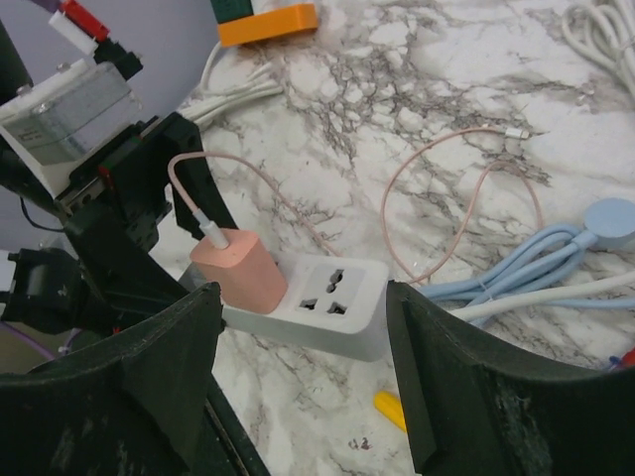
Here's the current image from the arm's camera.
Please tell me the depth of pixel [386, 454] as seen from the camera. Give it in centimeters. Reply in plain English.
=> Approximately 33.2 cm.
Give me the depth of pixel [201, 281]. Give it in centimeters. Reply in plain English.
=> About 26.8 cm.
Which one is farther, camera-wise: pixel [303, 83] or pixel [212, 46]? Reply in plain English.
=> That's pixel [212, 46].
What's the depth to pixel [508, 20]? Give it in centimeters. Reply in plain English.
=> About 43.2 cm.
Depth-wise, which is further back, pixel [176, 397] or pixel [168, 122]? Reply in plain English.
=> Pixel [168, 122] is farther.
